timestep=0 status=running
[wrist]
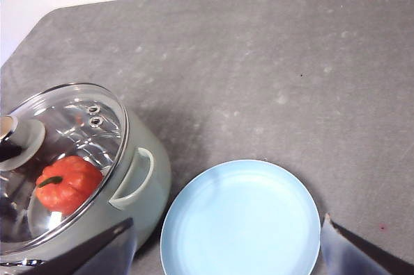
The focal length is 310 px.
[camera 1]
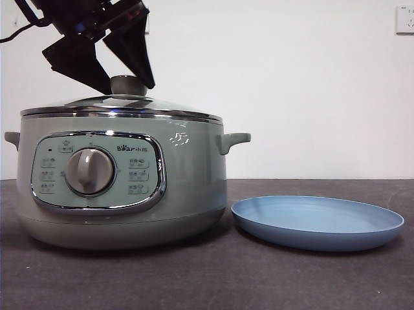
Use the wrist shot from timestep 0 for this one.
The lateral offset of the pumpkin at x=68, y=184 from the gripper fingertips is 0.196 m to the left.
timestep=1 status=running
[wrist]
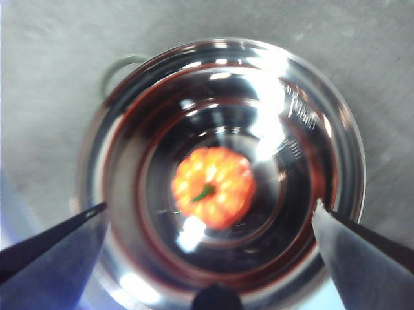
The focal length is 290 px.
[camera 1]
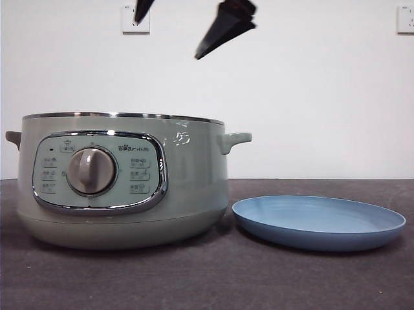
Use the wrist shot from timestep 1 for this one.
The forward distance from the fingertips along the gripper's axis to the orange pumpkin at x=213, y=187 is 0.119 m.
